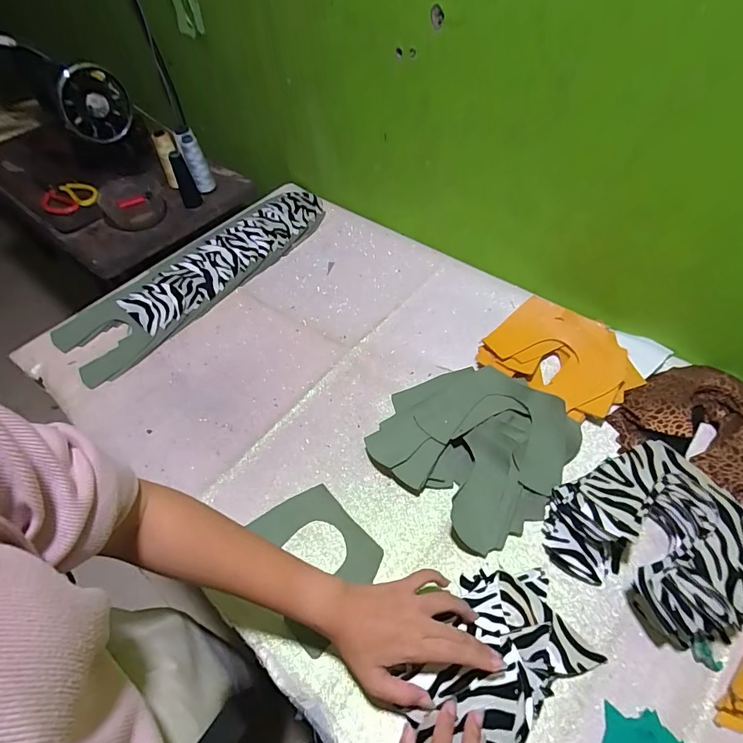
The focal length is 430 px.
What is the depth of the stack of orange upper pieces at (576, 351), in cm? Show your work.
Opposite edges: (496, 327), (623, 399)
Real size ≈ 20.4 cm
Apparent size = √((623 − 496)² + (399 − 327)²) = 146 px
Distance from the camera = focal length × real size / apparent size = 430 × 20.4 / 146 = 60.1 cm
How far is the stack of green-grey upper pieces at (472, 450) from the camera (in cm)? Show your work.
Opposite edges: (407, 389), (542, 517)
Real size ≈ 23.0 cm
Apparent size = √((542 − 407)² + (517 − 389)²) = 186 px
Distance from the camera = focal length × real size / apparent size = 430 × 23.0 / 186 = 53.2 cm
